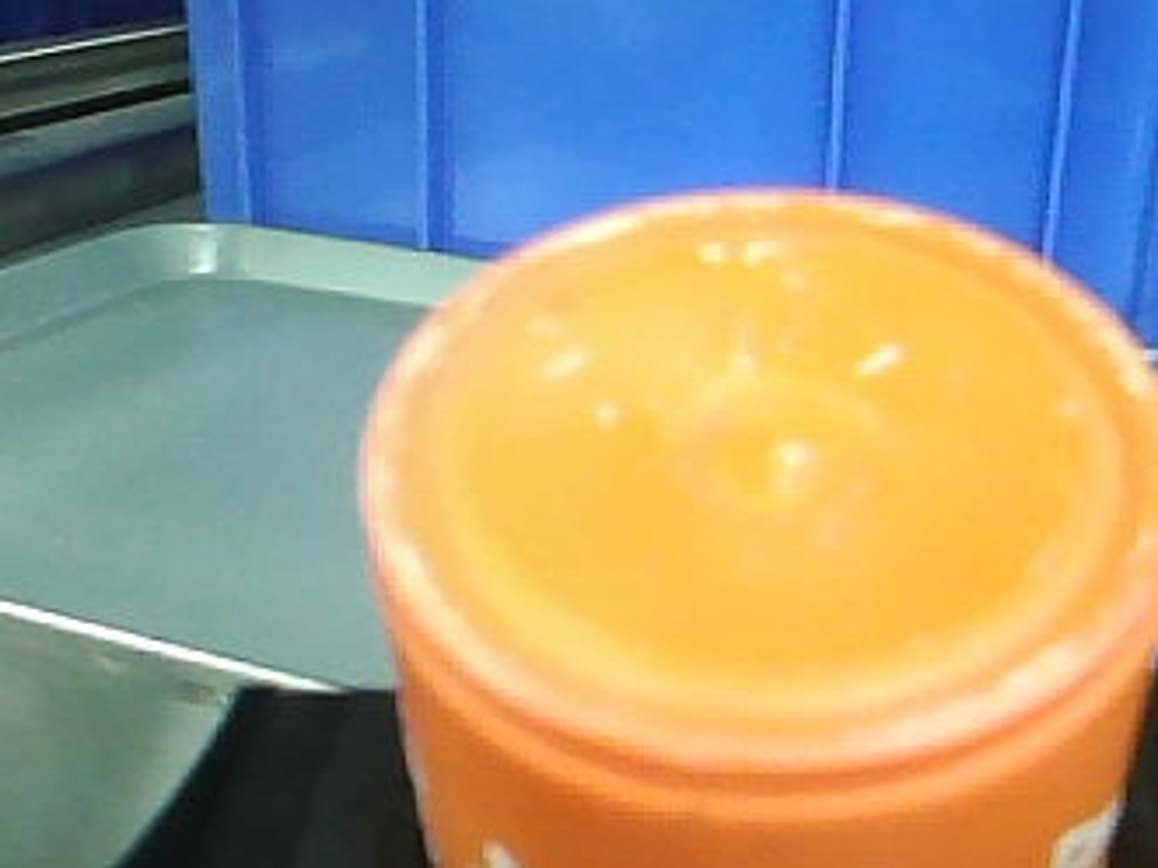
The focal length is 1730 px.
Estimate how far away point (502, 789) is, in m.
0.083
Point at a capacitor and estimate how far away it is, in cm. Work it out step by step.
Position in the image: (781, 596)
Edges: (400, 707), (1145, 707)
Size in the image = 1145 - 400 = 745 px
Actual size ≈ 3.8 cm
Distance from the camera = focal length × actual size / size in the image = 1730 × 3.8 / 745 = 8.8 cm
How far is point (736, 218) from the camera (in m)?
0.104
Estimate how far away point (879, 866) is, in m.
0.081
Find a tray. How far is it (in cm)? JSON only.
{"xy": [54, 421], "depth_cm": 44.9}
